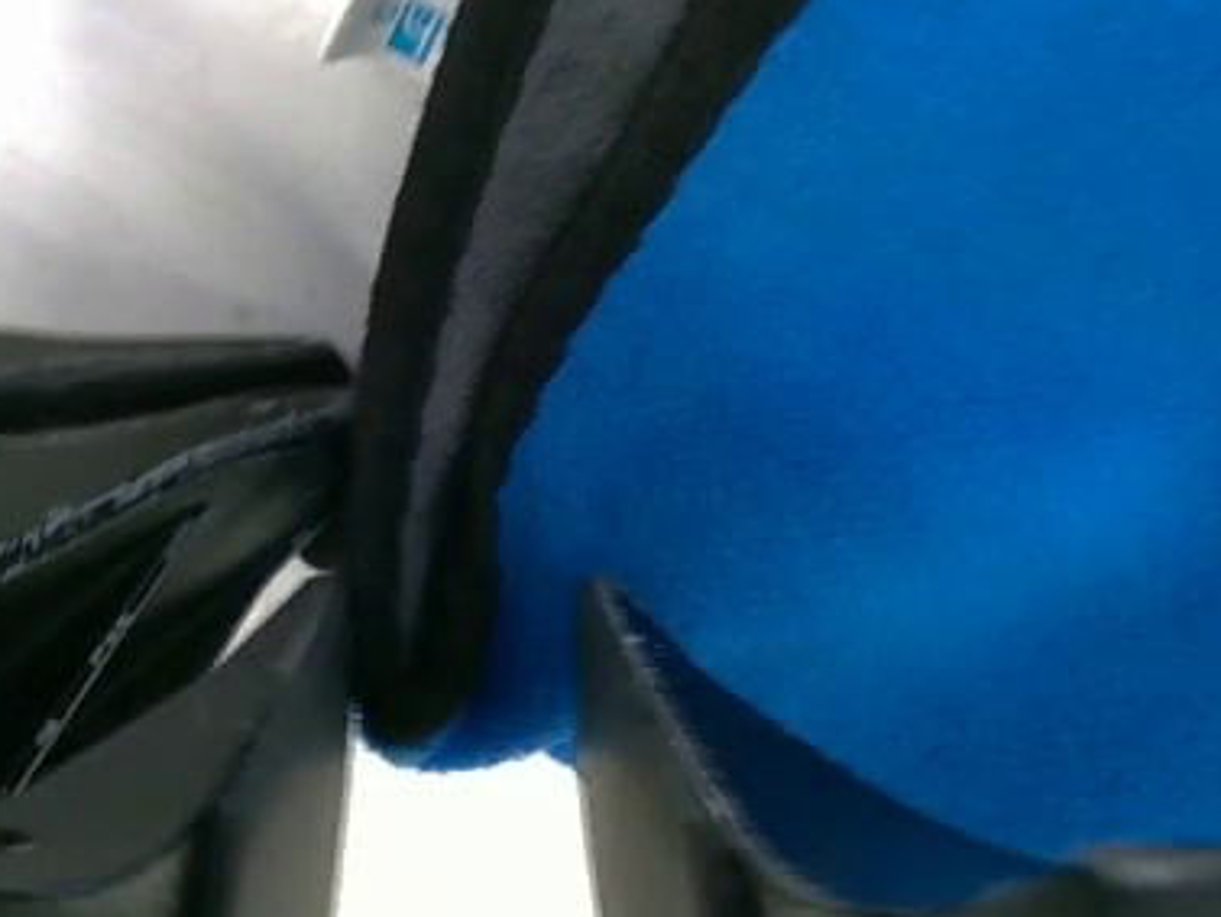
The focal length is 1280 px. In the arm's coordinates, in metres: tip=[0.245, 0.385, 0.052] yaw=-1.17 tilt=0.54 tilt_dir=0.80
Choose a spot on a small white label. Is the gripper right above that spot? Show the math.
Small white label: at (399, 14)
Spot straight below the gripper: (479, 571)
Error right in the picture ≈ -0.017 m
Error up in the picture ≈ 0.064 m
Picture right, in the arm's axes = (cos(yaw), sin(yaw)) = (cos(-1.17), sin(-1.17)) = (0.390, -0.921)
Picture up, in the arm's axes = (-sin(yaw), cos(yaw)) = (0.921, 0.390)
Move = error right × picture right + error up × picture up = -0.017 × (0.390, -0.921) + 0.064 × (0.921, 0.390) = (0.052, 0.041) m
Target = tip + move = (0.245, 0.385) + (0.052, 0.041) = (0.297, 0.426) m
Distance to move = √(0.052² + 0.041²) = 0.066 m
Lined up (within 0.02 m)? 0.066 ≥ 0.02, so no
